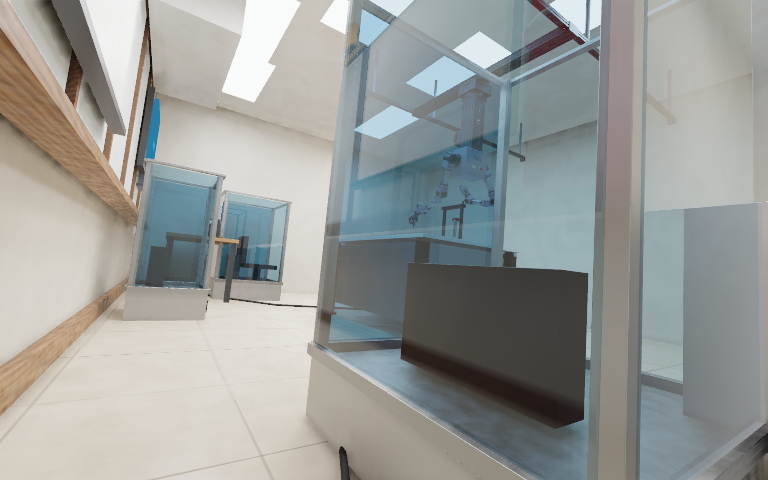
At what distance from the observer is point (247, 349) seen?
2.026 meters

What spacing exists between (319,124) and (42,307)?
4955 mm

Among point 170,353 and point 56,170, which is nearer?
point 56,170

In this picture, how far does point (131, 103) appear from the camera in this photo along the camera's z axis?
2.931m

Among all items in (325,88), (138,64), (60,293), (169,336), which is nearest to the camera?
(60,293)

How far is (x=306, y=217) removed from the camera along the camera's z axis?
6213 mm

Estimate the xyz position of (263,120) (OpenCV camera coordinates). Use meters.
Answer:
(-2.094, -2.077, 5.837)

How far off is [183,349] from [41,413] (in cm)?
84.9

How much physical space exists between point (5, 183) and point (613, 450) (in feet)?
5.049

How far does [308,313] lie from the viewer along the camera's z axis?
12.220ft

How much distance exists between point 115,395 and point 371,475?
3.418ft

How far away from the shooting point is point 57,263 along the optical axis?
1.554m

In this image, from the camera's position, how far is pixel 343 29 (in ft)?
11.269

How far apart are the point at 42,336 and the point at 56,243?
0.418 metres

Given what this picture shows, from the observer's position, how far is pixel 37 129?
93.8cm

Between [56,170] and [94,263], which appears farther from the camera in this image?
[94,263]

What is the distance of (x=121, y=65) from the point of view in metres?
1.866

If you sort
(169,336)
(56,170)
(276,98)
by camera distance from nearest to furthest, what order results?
(56,170)
(169,336)
(276,98)

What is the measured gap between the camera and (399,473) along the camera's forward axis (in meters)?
0.748

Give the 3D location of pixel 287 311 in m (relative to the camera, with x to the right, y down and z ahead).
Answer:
(-1.074, 0.796, 3.737)

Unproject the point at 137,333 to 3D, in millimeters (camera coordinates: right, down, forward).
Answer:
(-1599, 606, 2178)

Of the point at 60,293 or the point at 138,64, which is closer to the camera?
the point at 60,293

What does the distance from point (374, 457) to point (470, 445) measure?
1.188ft
